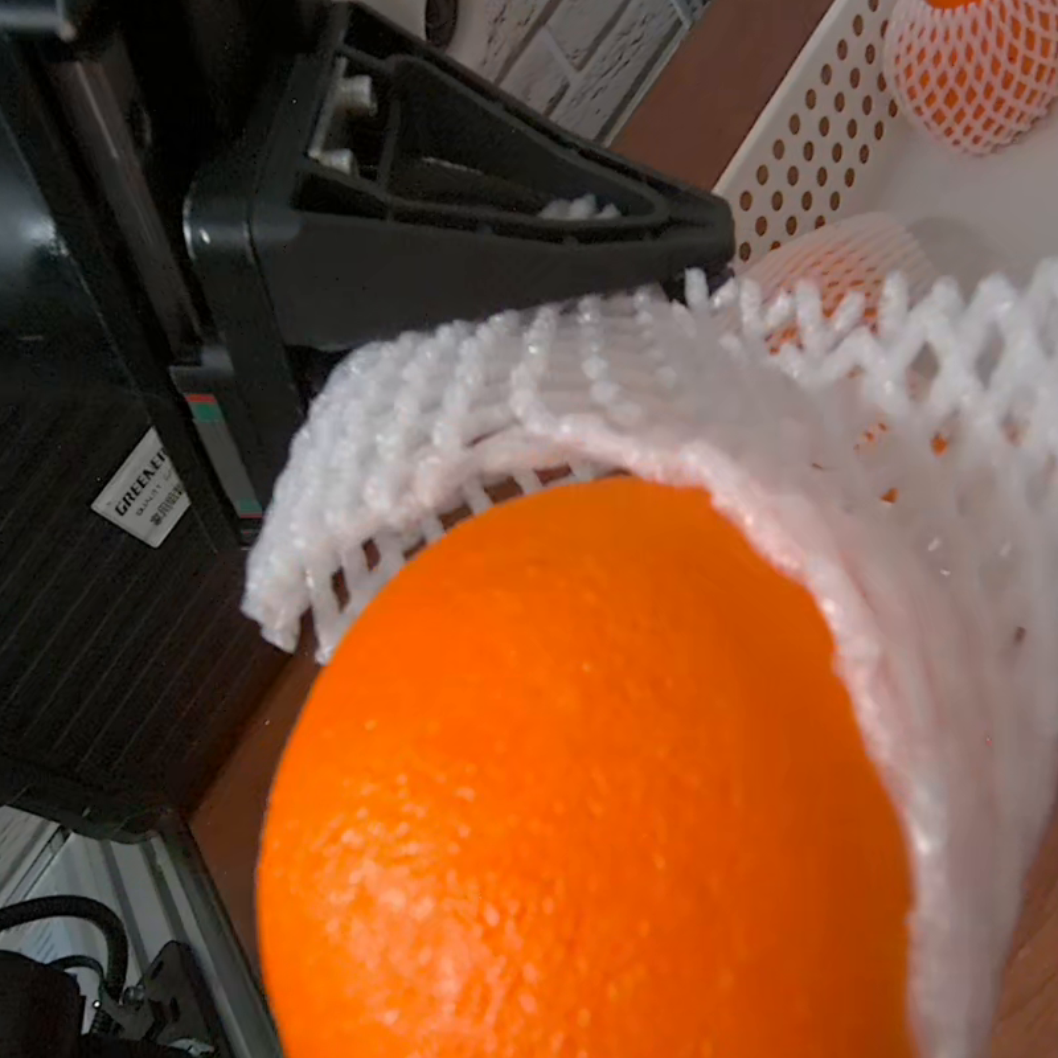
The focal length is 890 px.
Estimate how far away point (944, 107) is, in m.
0.416
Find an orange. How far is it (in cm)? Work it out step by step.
Location: (585, 880)
Endpoints: (285, 1041), (895, 816)
Size in the image = sqrt((895 - 285)^2 + (1041 - 816)^2) = 650 px
Real size ≈ 4.8 cm
Depth = focal length * real size / size in the image = 890 * 4.8 / 650 = 6.6 cm
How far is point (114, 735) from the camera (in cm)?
52.5
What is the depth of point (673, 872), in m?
0.061
